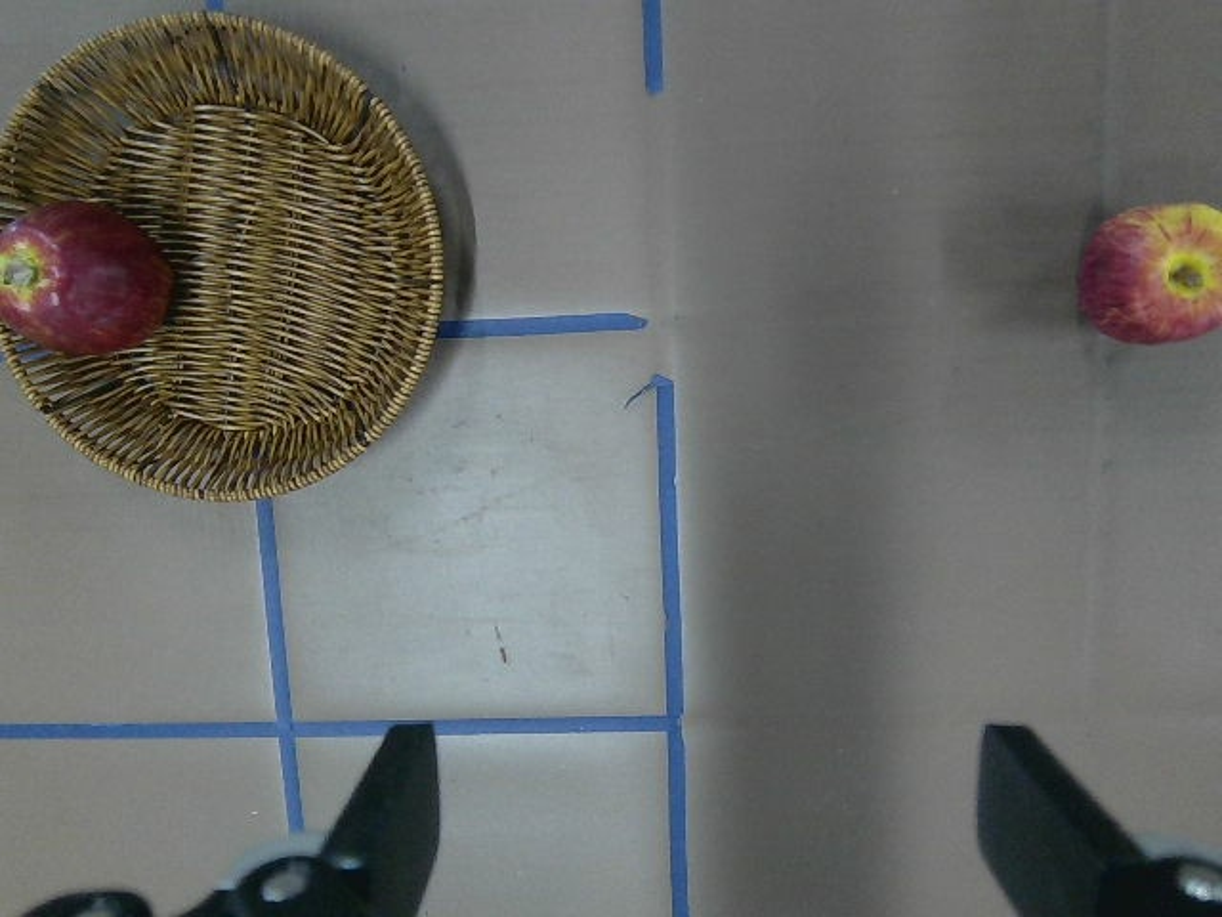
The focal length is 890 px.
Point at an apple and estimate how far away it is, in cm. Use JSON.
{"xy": [86, 281], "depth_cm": 43.9}
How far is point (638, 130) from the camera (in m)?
0.47
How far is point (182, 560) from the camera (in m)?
0.53
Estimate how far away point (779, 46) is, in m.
0.46
